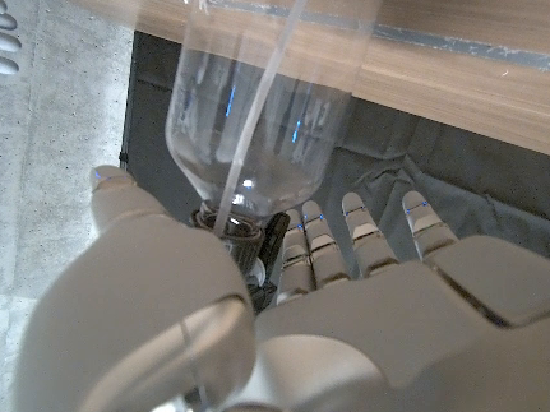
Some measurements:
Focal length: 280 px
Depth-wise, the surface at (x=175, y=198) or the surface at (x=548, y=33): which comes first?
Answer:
surface at (x=548, y=33)
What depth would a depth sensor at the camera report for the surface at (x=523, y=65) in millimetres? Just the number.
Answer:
163
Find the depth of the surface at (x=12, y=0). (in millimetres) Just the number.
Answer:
679
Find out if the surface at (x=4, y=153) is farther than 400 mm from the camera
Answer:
Yes.
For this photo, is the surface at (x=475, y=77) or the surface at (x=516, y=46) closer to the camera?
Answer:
surface at (x=516, y=46)
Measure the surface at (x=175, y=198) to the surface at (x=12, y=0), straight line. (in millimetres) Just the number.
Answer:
518
